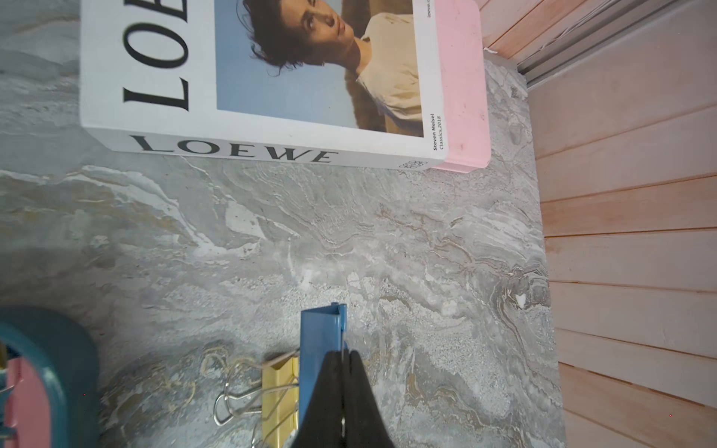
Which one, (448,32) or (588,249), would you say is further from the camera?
(588,249)

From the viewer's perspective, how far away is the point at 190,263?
0.184 m

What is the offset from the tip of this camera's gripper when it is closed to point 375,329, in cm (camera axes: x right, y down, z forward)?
(3.0, 4.7, 14.6)

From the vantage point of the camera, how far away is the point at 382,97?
22.1 centimetres

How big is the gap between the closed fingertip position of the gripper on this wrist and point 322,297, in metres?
0.129

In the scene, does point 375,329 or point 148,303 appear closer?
point 148,303

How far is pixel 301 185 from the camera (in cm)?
22.4

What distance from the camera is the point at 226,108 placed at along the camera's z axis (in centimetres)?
16.6

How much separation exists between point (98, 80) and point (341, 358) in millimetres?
187

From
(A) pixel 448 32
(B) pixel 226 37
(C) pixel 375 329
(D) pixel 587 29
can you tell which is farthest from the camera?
(D) pixel 587 29

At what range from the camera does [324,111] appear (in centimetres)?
19.6

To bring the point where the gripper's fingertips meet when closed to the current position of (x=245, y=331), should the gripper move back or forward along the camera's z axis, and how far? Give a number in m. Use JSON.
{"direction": "forward", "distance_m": 0.099}

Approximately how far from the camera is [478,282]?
1.005 feet

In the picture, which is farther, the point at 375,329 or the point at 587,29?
the point at 587,29

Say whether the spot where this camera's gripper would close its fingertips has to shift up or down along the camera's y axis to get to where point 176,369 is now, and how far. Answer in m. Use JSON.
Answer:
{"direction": "down", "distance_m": 0.046}

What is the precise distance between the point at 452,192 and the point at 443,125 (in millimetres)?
85

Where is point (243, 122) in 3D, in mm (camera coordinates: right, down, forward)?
(-68, -62, 170)

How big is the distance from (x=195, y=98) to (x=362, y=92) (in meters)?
0.126

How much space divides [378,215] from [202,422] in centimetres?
20.8

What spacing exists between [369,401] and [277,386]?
0.472 ft

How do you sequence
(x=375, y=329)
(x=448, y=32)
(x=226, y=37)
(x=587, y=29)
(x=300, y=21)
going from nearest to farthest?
1. (x=226, y=37)
2. (x=300, y=21)
3. (x=375, y=329)
4. (x=448, y=32)
5. (x=587, y=29)

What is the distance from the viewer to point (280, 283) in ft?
0.684

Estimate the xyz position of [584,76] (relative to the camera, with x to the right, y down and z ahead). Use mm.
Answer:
(360, -202, 374)

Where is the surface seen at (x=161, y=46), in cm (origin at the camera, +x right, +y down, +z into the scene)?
(-11.2, -10.0, 15.4)

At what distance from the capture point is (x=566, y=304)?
39.9 cm

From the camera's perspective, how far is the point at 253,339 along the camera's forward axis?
0.196m

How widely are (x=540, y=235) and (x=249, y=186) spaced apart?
0.406 meters
